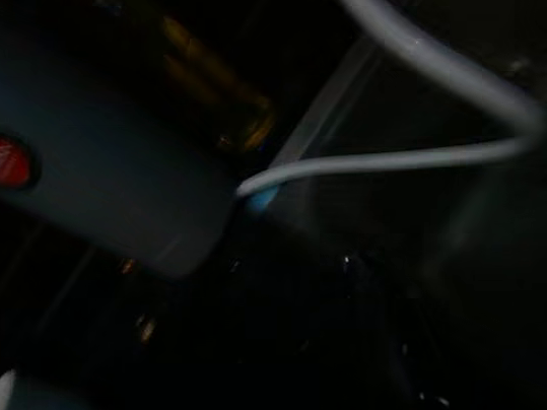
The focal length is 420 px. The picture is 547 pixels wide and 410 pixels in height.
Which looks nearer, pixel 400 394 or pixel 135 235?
pixel 400 394

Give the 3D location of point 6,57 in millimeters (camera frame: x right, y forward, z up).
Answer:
(-169, 259, 94)

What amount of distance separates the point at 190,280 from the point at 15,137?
0.18m

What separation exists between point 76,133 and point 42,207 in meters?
0.06

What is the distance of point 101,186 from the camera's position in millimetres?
297

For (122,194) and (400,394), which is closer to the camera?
(400,394)

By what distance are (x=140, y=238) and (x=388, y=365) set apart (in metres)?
0.28

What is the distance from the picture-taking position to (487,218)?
40.1cm

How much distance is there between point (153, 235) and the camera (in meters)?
0.32

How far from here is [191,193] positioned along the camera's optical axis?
1.113 feet

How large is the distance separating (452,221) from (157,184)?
0.29 meters

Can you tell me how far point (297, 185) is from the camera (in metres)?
0.35

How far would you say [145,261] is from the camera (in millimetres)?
334

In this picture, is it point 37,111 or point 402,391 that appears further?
point 37,111

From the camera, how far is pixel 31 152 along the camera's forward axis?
0.881 ft

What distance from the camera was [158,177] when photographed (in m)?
0.32

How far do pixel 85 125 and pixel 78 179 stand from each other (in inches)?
1.50

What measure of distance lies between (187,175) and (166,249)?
2.47 inches

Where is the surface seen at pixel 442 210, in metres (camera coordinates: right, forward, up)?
(0.153, 0.383, -0.005)

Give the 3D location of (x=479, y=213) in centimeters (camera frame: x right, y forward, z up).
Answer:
(19.7, 40.5, -0.8)

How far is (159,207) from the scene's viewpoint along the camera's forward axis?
1.057ft
